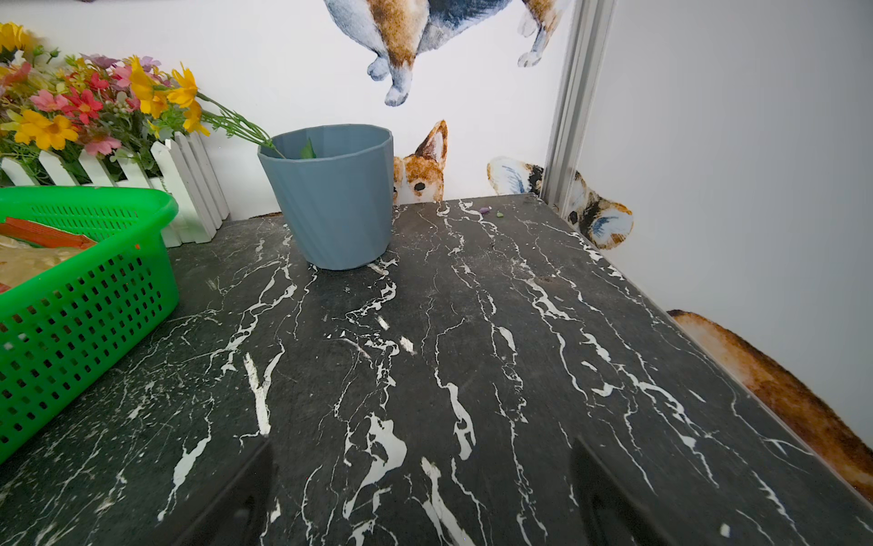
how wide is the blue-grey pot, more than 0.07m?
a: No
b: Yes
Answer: b: Yes
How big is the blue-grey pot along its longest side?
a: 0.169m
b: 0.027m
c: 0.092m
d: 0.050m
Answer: a: 0.169m
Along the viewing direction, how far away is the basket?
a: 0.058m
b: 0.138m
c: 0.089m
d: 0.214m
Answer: d: 0.214m
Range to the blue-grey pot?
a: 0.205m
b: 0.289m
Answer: b: 0.289m
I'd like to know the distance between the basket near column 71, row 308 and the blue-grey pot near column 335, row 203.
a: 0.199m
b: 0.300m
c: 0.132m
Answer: a: 0.199m
